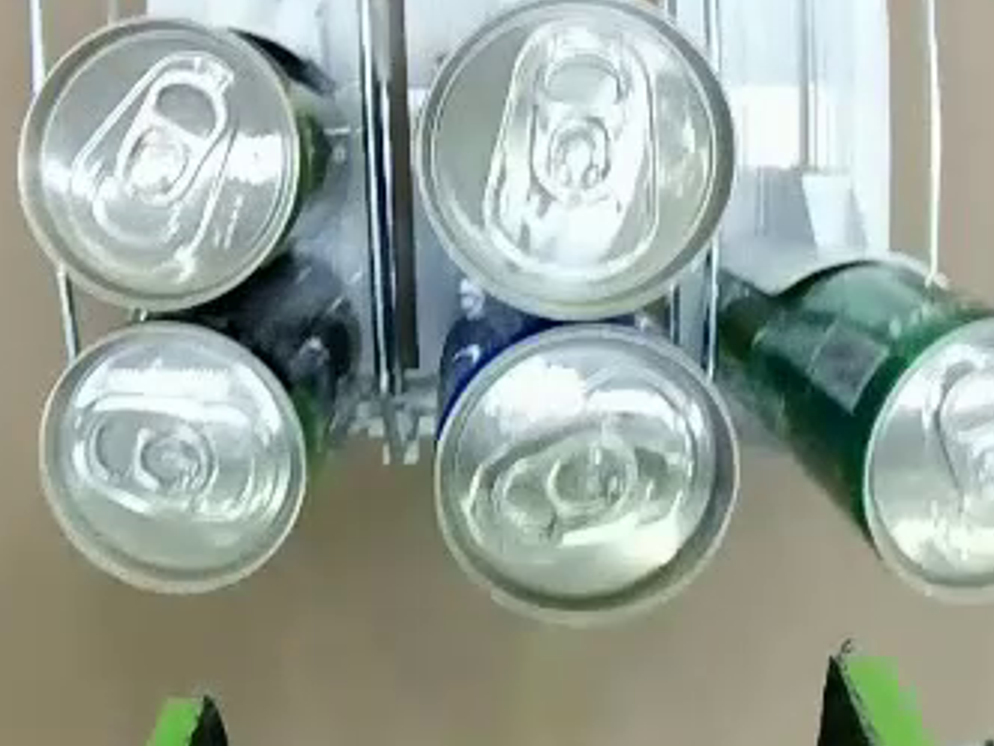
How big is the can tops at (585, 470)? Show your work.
Real size: about 5.1 cm
Endpoints: (434, 483), (736, 458)
Size in the image = sqrt((736 - 434)^2 + (483 - 458)^2) = 303 px
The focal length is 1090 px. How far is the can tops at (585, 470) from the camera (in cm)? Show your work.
Distance = focal length * real size / size in the image = 1090 * 5.1 / 303 = 18.3 cm
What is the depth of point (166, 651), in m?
0.349
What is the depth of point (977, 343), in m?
0.173
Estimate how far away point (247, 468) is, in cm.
19.8
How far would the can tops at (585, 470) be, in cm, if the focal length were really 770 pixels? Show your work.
Distance = focal length * real size / size in the image = 770 * 5.1 / 303 = 13.0 cm
